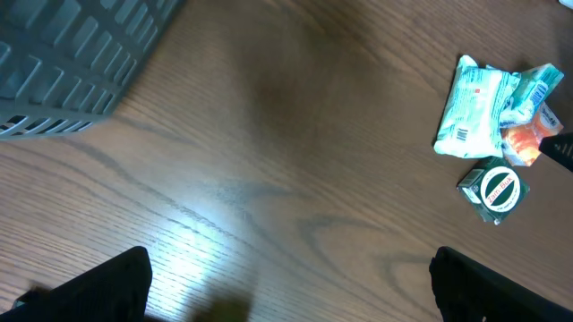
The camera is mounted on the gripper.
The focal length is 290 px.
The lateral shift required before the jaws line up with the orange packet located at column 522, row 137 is 0.28 meters right.
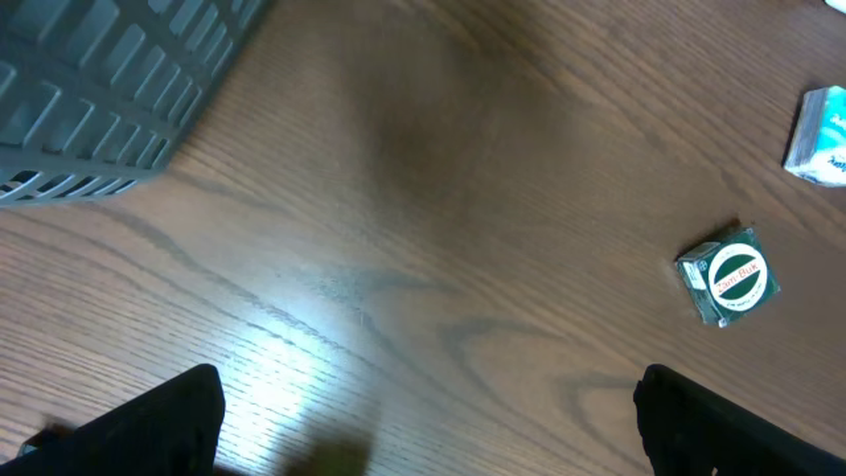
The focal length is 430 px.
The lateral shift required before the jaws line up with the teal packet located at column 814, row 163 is 0.33 meters right.
